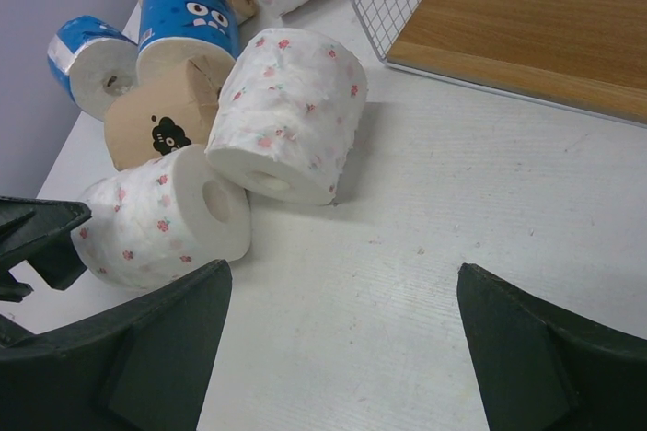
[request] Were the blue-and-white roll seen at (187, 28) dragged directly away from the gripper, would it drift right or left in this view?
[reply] left
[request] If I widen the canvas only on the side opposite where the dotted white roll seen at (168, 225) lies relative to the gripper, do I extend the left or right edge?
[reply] right
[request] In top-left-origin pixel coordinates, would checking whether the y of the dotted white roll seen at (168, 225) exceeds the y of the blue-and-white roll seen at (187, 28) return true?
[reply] yes
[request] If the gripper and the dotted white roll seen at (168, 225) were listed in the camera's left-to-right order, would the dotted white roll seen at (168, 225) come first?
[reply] yes
